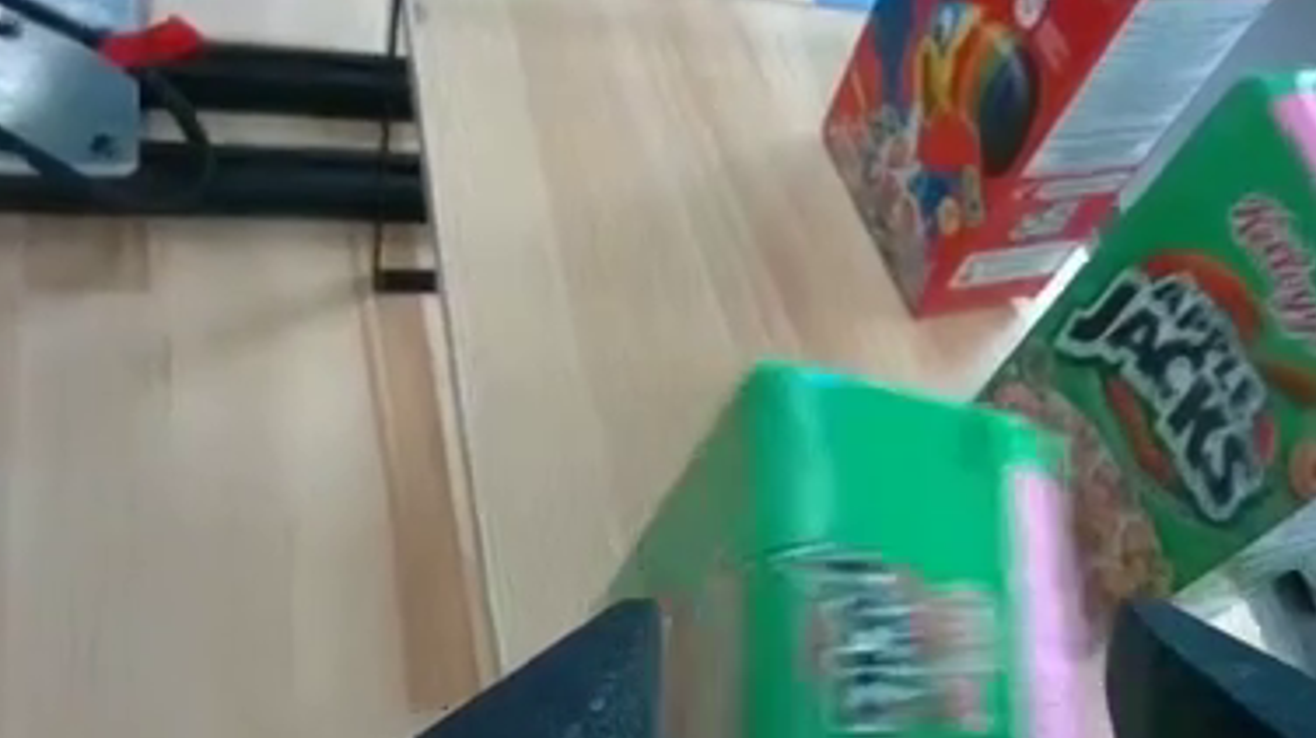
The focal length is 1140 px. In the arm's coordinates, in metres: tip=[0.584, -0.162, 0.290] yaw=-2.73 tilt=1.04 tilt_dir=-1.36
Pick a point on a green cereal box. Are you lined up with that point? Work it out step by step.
Green cereal box: pixel (897, 715)
Where the gripper would land, going straight down: (901, 668)
Offset right in the picture ≈ -0.001 m
Offset up in the picture ≈ -0.004 m
Picture right, in the arm's axes = (cos(yaw), sin(yaw)) = (cos(-2.73), sin(-2.73)) = (-0.916, -0.400)
Picture up, in the arm's axes = (-sin(yaw), cos(yaw)) = (0.400, -0.916)
Move = offset right · picture right + offset up · picture up = -0.001 · (-0.916, -0.400) + (-0.004) · (0.400, -0.916) = (-0.001, 0.004) m
Target = tip + move = (0.584, -0.162) + (-0.001, 0.004) = (0.583, -0.158) m
Distance to move = √((-0.001)² + 0.004²) = 0.004 m
Lined up (within 0.02 m)? 0.004 < 0.02, so yes
